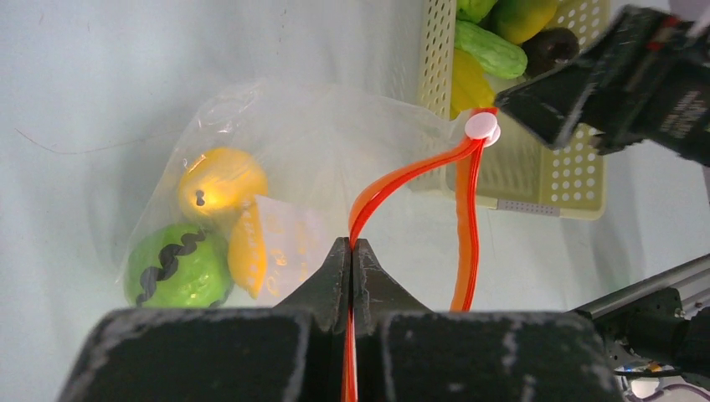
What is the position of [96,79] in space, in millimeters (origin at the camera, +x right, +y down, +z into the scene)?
(-235, -110, 321)

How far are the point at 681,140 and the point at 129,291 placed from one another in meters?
0.409

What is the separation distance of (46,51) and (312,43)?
238mm

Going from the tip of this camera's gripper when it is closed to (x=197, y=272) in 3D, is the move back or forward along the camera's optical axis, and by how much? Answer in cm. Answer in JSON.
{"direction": "forward", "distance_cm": 12.1}

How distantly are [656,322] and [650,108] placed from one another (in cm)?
35.7

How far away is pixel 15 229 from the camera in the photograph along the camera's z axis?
29.7 centimetres

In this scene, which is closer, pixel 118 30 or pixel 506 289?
pixel 118 30

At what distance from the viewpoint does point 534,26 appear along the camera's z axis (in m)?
0.413

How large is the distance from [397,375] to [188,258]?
0.901 feet

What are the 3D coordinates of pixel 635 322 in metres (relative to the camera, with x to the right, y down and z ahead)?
(0.376, 0.164, 0.483)

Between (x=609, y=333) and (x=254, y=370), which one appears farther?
(x=609, y=333)

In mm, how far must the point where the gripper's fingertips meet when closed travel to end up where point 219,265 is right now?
176

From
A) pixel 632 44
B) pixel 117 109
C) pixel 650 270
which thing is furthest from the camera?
pixel 650 270

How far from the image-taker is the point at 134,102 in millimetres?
329

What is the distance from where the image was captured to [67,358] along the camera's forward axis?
304 mm

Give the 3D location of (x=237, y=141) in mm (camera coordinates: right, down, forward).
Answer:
(-119, -60, 356)

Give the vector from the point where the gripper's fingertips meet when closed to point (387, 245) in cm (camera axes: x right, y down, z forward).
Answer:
(3.5, 3.0, 25.2)

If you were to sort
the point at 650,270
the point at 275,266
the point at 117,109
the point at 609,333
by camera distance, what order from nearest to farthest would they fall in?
1. the point at 275,266
2. the point at 117,109
3. the point at 609,333
4. the point at 650,270

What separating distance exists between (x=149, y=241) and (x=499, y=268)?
0.382 m

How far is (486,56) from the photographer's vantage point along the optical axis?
0.406 m

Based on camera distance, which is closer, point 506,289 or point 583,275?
point 506,289

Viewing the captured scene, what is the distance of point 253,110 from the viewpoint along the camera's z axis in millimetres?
363

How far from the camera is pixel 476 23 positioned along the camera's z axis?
16.43 inches

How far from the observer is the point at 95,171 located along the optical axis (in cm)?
31.7

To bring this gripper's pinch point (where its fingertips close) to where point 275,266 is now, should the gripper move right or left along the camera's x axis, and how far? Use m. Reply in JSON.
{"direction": "left", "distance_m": 0.067}

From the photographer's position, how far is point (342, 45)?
15.62 inches

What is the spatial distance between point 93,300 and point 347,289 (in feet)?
1.051
